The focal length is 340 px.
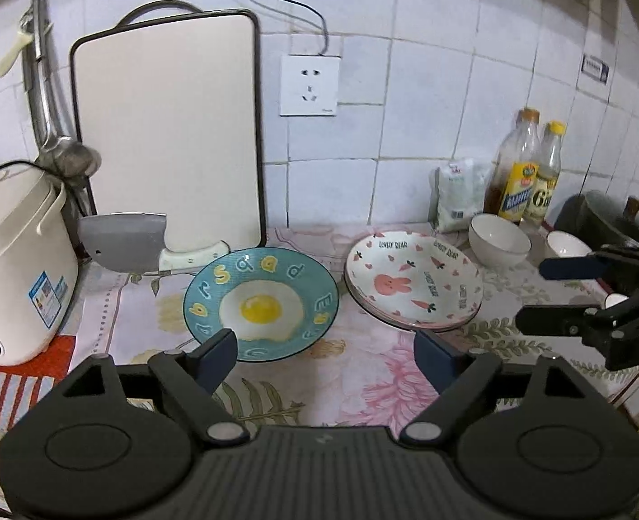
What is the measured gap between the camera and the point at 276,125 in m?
0.47

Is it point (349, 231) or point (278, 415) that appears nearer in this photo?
point (278, 415)

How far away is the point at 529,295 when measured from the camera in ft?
1.58

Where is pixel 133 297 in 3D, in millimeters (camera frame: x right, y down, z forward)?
(-269, 54, 434)

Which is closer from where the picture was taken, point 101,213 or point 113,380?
point 113,380

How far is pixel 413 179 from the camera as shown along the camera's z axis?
57.6cm

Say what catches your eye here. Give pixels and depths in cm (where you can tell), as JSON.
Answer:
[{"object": "bag", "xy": [458, 193], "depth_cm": 55.9}, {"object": "white bowl", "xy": [498, 238]}, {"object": "dark pot", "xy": [608, 222], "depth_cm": 50.7}, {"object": "rice cooker", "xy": [7, 261]}, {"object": "cleaver", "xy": [124, 243], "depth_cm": 46.0}, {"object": "pink rabbit", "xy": [388, 285], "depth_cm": 47.4}]

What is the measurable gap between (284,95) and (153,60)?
19.1 cm

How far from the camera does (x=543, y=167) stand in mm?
559

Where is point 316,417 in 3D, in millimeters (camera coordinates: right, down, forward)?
(-3, 166, 332)

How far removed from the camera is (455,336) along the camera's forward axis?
0.42 metres

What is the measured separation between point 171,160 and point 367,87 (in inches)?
11.97

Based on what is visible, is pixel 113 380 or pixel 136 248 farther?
pixel 136 248

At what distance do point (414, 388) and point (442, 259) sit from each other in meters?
0.23

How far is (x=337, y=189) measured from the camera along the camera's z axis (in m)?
0.56

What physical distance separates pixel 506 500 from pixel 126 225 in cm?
53.2

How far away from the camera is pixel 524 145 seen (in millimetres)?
515

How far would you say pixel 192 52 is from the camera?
0.35m
